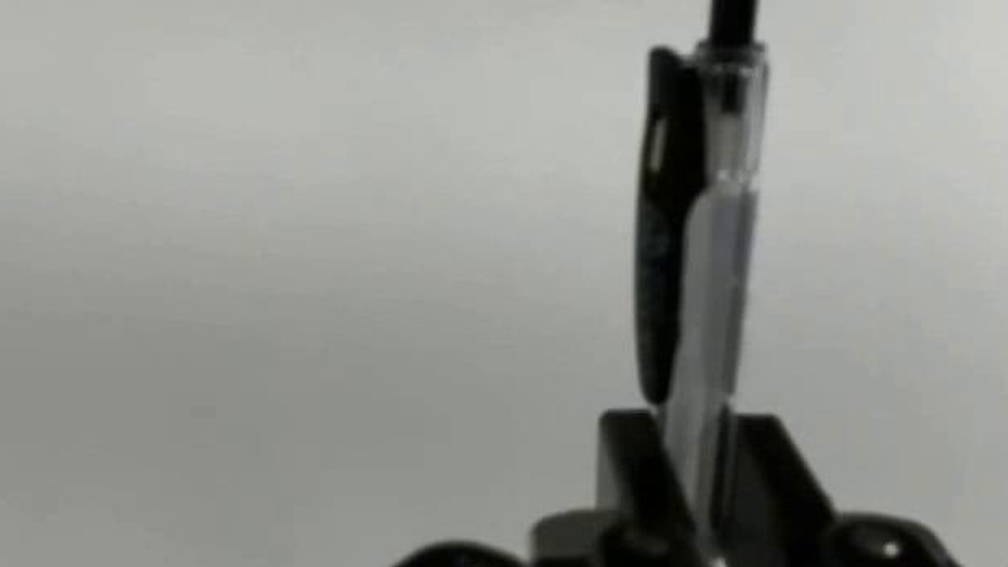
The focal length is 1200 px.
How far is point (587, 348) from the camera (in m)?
0.413
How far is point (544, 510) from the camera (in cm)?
41.1
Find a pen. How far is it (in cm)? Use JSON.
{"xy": [706, 102], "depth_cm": 14.7}
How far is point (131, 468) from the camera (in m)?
0.398
